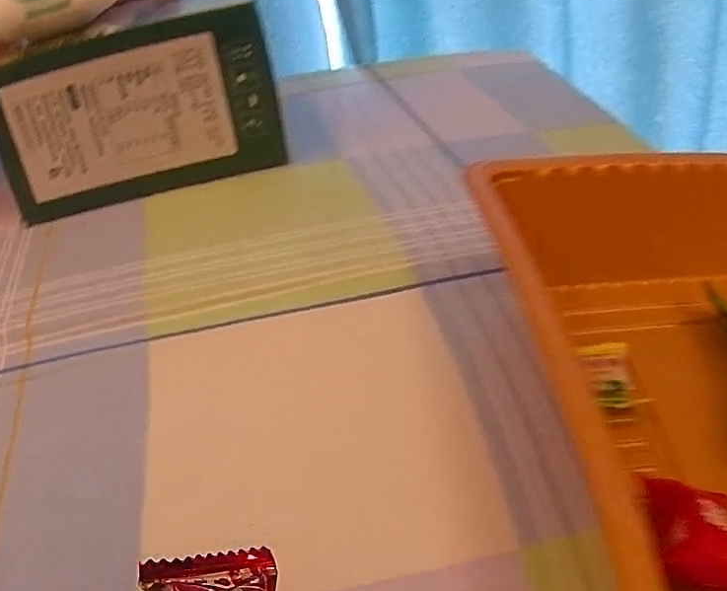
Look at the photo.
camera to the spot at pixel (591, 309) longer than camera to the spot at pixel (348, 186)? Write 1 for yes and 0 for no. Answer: 0
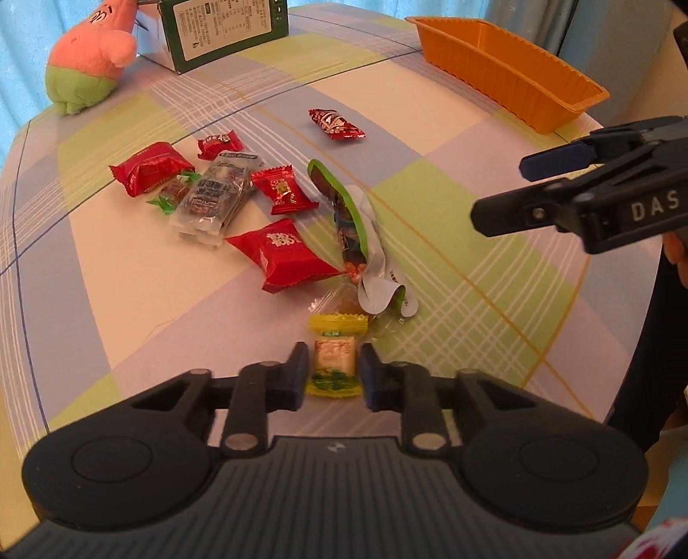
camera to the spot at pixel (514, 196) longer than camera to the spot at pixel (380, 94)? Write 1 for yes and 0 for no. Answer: 0
